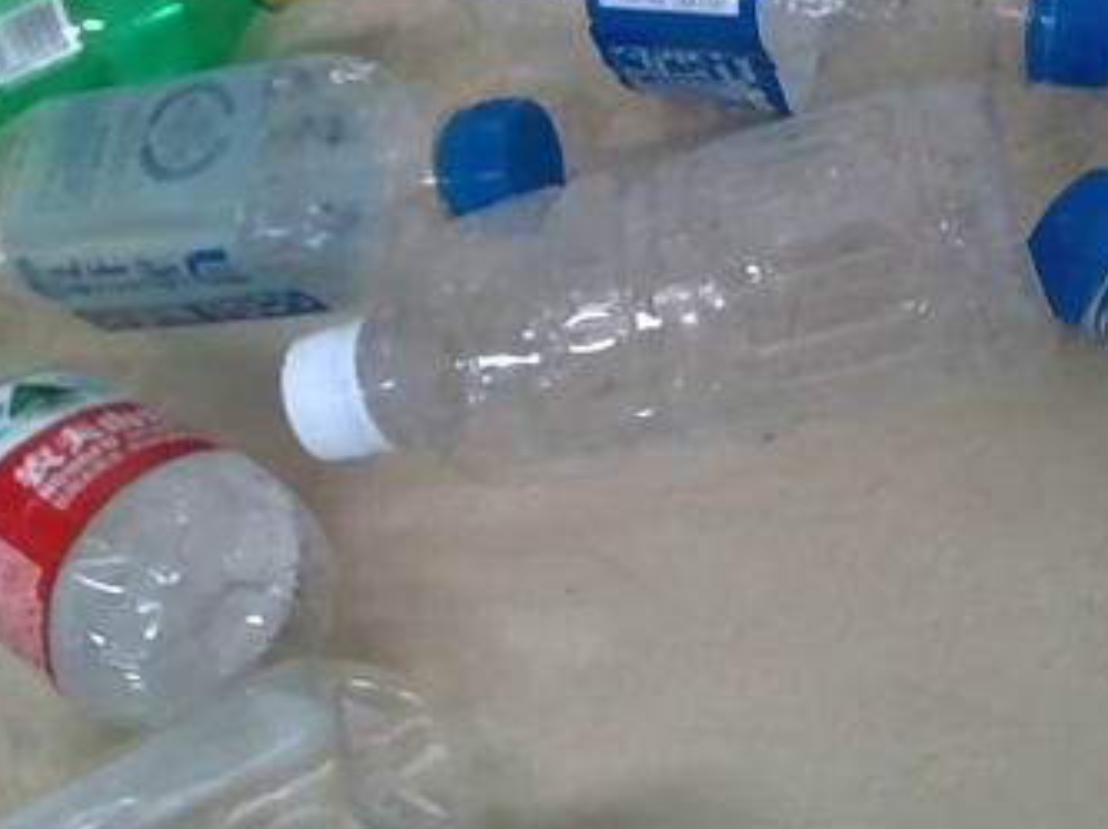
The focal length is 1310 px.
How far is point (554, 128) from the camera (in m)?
0.318
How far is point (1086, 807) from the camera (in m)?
0.240
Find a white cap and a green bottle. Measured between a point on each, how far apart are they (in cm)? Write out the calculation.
White cap: at (321, 384), depth ~ 28.8 cm
Green bottle: at (121, 1), depth ~ 36.2 cm
Offset across the image ~ 12.2 cm
Depth offset = 36.2 - 28.8 = 7.4 cm
Distance = sqrt(offset across the image**2 + depth offset**2) = sqrt(12.2**2 + 7.4**2) = 14.3 cm
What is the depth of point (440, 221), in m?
0.311
